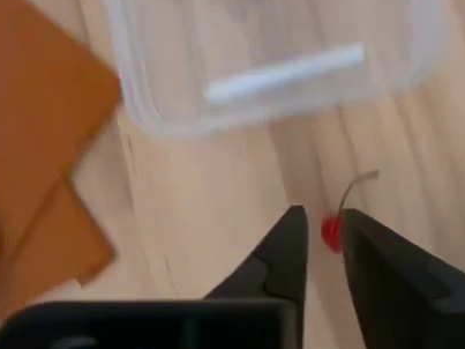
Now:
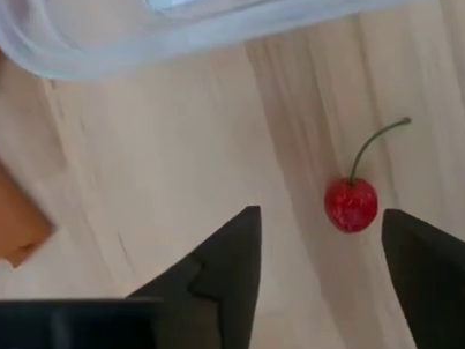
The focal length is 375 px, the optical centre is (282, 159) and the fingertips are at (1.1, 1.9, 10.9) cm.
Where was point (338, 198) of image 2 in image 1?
[330, 228]
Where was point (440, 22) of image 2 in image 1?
[396, 114]
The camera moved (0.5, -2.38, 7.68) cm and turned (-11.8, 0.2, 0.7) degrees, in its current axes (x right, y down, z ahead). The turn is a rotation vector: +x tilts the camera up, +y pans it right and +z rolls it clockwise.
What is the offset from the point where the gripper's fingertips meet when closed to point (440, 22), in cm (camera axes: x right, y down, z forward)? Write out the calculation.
In image 1: (396, 114)
Lens distortion: small
With the camera's turn undone = (396, 114) rotated by (11.8, -0.2, -0.7) degrees = (399, 31)
Disparity in x = 399 − 440 = -41 px
Pixels from centre = 399 − 282 = 117 px
Depth = (focal length × move right − pixels from centre × move ahead) / disparity = (375 × 0.5 − 117 × 7.68) / (-41) = (187.5 − 898.56) / (-41) = -711.06 / (-41) = 17.3 cm
Right of the camera = (x − centre x) × depth / focal length = (440 − 282) × 17.3 / 375 = 7.3 cm
Down from the camera = (y − centre y) × depth / focal length = (22 − 159) × 17.3 / 375 = -6.3 cm
Offset = (right, down, depth) − fingertips = (7.3, -6.3, 17.3) − (1.1, 1.9, 10.9) = (6.2, -8.2, 6.4) cm
Between the fingers? no
